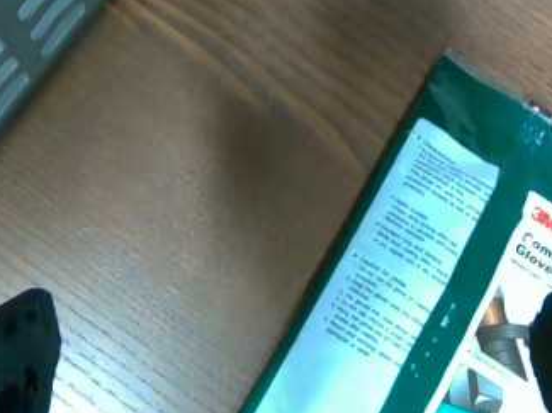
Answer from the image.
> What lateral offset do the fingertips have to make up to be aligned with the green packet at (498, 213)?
Roughly 106mm to the right for the green packet at (498, 213).
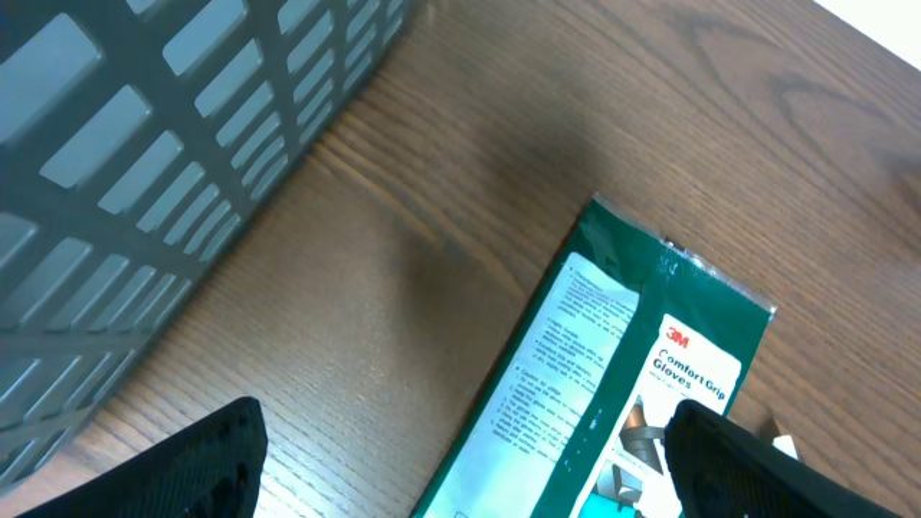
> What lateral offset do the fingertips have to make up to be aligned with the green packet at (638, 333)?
Roughly 106mm to the right for the green packet at (638, 333).
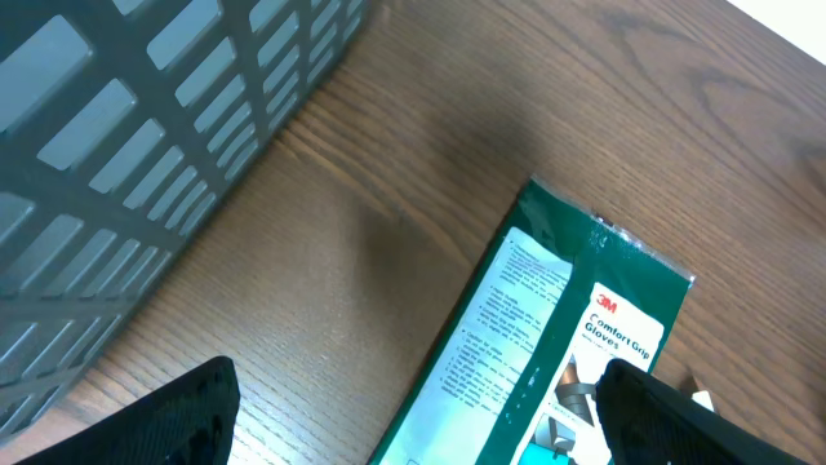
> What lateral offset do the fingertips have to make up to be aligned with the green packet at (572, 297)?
Roughly 106mm to the right for the green packet at (572, 297).
